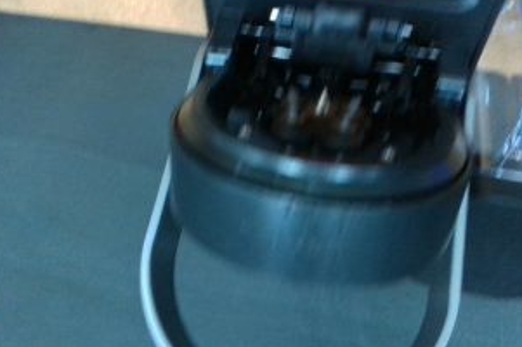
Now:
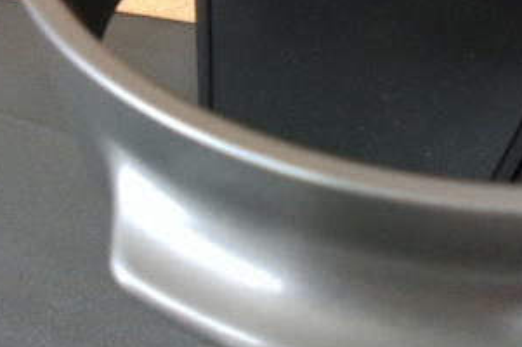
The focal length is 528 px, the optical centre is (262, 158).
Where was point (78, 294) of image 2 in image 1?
[138, 290]
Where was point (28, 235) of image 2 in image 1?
[97, 246]
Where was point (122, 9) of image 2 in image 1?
[141, 23]
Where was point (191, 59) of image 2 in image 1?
hidden
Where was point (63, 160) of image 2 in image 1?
[113, 181]
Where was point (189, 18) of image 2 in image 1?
[200, 29]
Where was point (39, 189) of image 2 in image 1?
[99, 208]
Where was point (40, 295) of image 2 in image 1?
[112, 293]
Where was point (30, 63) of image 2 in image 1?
[73, 88]
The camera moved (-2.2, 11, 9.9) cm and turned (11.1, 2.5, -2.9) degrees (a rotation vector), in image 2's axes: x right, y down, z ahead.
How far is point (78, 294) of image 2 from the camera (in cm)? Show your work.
In image 1: (138, 290)
Lens distortion: small
Corrected for the turn = (138, 290) rotated by (-11.1, -2.5, 2.9) degrees = (94, 400)
Shift in y = 400 - 294 = 106 px
Pixels from centre = 400 - 158 = 242 px
Depth = (focal length * move down - pixels from centre * move ahead) / shift = (528 * 11 - 242 * 9.9) / 106 = (5808 - 2395.8) / 106 = 3412.2 / 106 = 32.2 cm
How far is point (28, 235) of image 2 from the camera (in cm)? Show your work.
In image 1: (97, 246)
Lens distortion: small
Corrected for the turn = (97, 246) rotated by (-11.1, -2.5, 2.9) degrees = (55, 348)
Shift in y = 348 - 235 = 113 px
Pixels from centre = 348 - 158 = 190 px
Depth = (focal length * move down - pixels from centre * move ahead) / shift = (528 * 11 - 190 * 9.9) / 113 = (5808 - 1881) / 113 = 3927 / 113 = 34.8 cm
